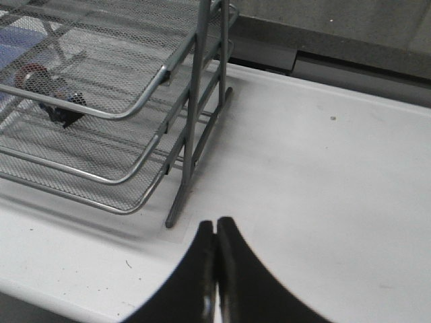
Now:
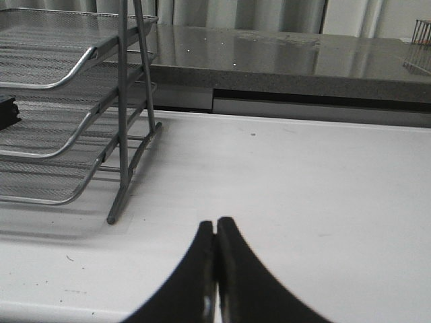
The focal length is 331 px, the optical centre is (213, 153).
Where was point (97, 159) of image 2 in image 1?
[161, 171]
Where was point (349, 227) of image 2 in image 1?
[417, 281]
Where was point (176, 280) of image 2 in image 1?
on the gripper
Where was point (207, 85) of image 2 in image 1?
[292, 45]
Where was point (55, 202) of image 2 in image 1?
[119, 211]
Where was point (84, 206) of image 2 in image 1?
hidden
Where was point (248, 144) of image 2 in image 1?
[324, 133]
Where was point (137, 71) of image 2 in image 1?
[214, 50]
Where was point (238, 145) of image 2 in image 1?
[313, 132]
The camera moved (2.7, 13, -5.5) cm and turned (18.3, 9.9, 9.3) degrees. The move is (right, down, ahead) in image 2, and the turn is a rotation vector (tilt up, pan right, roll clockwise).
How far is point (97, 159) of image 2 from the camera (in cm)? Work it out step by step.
In image 1: (161, 171)
Lens distortion: small
With the camera's turn undone = (161, 171) rotated by (-18.3, -9.9, -9.3) degrees = (107, 301)
Parallax in y = 301 - 159 = 142 px
Pixels from centre = 301 - 153 = 148 px
Depth = (focal length * move down - pixels from centre * move ahead) / parallax = (331 * 13 - 148 * (-5.5)) / 142 = (4303 - (-814)) / 142 = 5117 / 142 = 36.0 cm
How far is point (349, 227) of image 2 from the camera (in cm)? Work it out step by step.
In image 1: (417, 281)
Lens distortion: small
With the camera's turn undone = (417, 281) rotated by (-18.3, -9.9, -9.3) degrees = (399, 367)
Parallax in y = 367 - 227 = 140 px
Pixels from centre = 367 - 153 = 214 px
Depth = (focal length * move down - pixels from centre * move ahead) / parallax = (331 * 13 - 214 * (-5.5)) / 140 = (4303 - (-1177)) / 140 = 5480 / 140 = 39.1 cm
